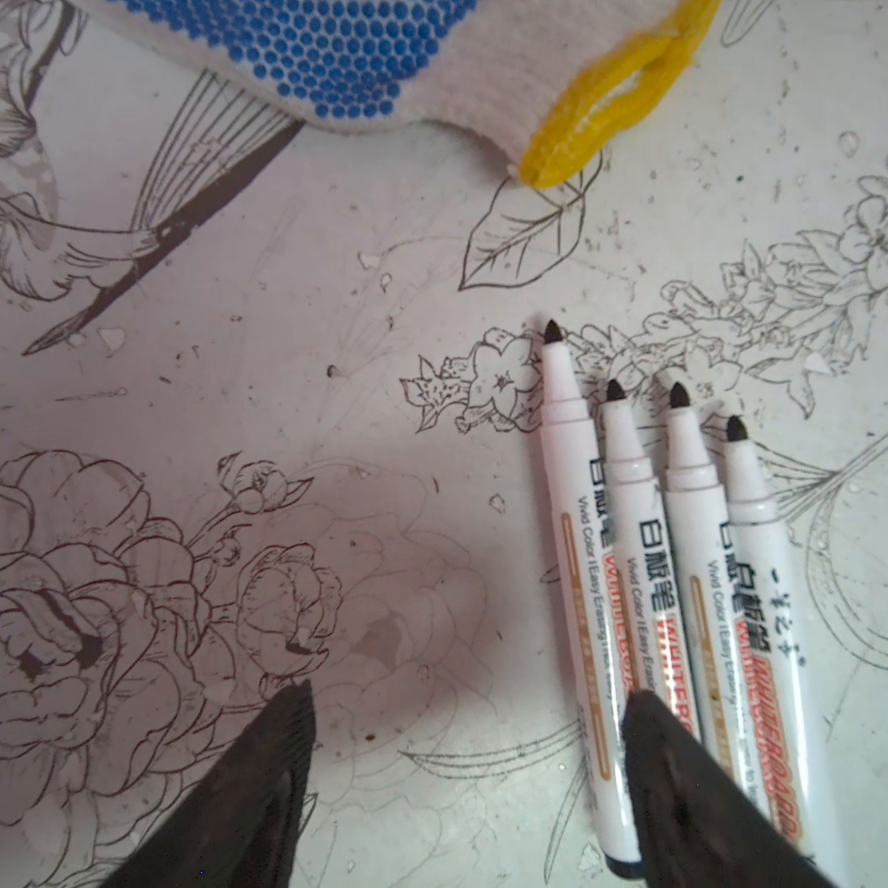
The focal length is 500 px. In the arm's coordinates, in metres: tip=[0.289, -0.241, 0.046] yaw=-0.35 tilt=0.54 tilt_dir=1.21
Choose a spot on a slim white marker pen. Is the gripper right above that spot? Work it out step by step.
Slim white marker pen: pixel (787, 719)
Spot straight below the gripper: (460, 653)
Offset right in the picture ≈ 0.078 m
Offset up in the picture ≈ -0.012 m
Picture right, in the arm's axes = (cos(yaw), sin(yaw)) = (cos(-0.35), sin(-0.35)) = (0.939, -0.343)
Picture up, in the arm's axes = (-sin(yaw), cos(yaw)) = (0.343, 0.939)
Move = offset right × picture right + offset up × picture up = 0.078 × (0.939, -0.343) + (-0.012) × (0.343, 0.939) = (0.069, -0.038) m
Target = tip + move = (0.289, -0.241) + (0.069, -0.038) = (0.358, -0.279) m
Distance to move = √(0.069² + (-0.038)²) = 0.079 m
Lined up (within 0.02 m)? 0.079 ≥ 0.02, so no
